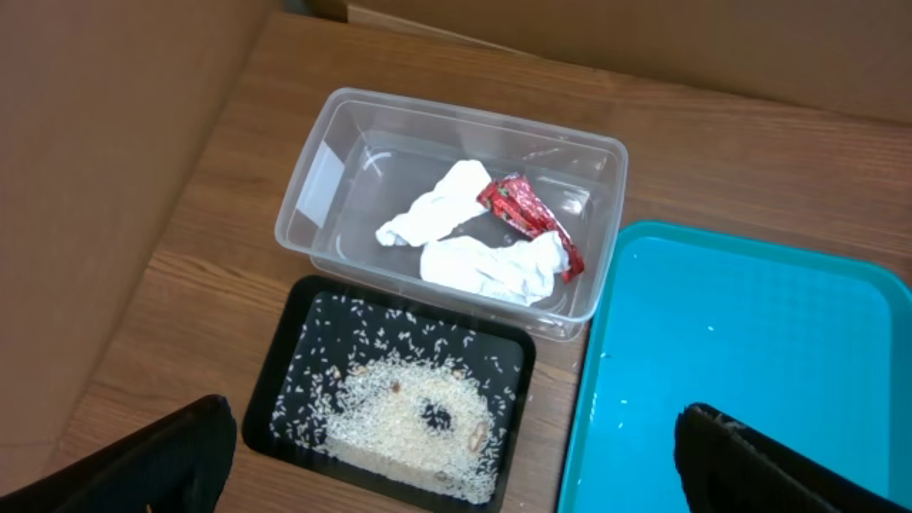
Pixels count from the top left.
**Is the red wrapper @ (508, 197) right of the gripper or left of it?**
Right.

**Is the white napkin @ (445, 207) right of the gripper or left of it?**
Left.

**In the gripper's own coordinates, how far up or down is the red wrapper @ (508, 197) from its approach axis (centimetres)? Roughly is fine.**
9 centimeters down.

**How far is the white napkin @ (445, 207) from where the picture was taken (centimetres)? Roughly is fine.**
52 centimeters.

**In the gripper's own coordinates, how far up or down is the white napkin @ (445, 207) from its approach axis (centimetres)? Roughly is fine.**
11 centimeters down.

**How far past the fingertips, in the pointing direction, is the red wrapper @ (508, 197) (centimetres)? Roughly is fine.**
42 centimeters.

